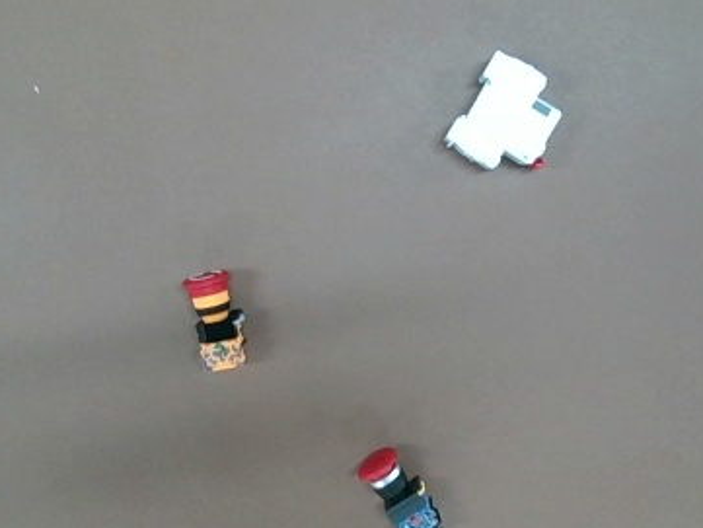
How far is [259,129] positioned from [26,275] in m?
0.231

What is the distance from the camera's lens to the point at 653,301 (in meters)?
0.607

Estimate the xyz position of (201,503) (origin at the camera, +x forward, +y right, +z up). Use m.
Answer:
(0.643, -0.130, -0.208)

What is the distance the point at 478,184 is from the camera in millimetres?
605

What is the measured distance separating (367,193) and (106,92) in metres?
0.223

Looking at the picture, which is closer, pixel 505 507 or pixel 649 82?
pixel 649 82

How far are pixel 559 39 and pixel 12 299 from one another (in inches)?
19.31

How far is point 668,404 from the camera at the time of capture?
0.615 meters

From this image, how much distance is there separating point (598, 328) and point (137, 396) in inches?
15.34

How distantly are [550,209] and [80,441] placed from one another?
440 millimetres

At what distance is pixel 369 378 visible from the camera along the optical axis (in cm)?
62.6

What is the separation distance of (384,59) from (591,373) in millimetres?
303

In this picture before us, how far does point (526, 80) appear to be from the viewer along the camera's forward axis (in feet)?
1.842

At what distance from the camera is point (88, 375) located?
636 millimetres

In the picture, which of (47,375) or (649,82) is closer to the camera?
(649,82)

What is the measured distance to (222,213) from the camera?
61.7cm

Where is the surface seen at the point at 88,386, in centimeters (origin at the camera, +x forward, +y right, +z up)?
(63.7, -22.4, -10.5)

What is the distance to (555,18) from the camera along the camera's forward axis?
0.589 meters

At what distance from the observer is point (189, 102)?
609 millimetres

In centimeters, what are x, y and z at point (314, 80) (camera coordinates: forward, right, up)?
(60.3, -2.9, 14.3)
